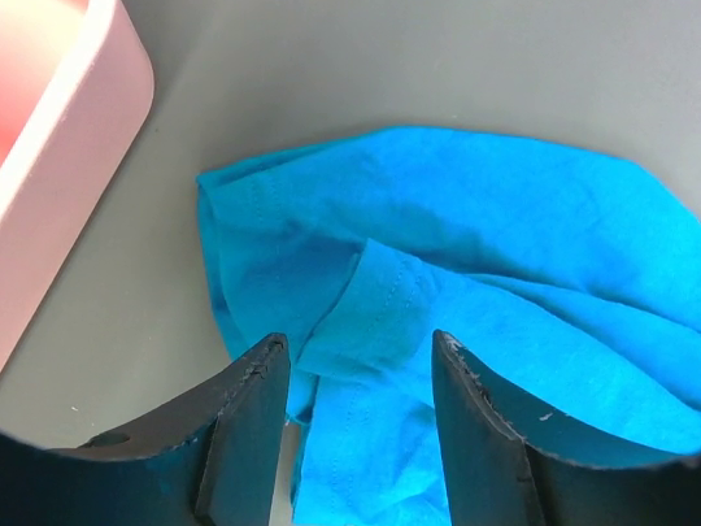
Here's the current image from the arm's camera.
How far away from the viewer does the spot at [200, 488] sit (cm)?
7.0
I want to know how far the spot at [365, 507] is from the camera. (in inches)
7.7
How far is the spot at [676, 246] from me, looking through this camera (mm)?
211
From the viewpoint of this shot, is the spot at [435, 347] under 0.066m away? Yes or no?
No
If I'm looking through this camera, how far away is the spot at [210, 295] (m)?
0.193
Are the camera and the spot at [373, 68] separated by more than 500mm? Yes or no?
No
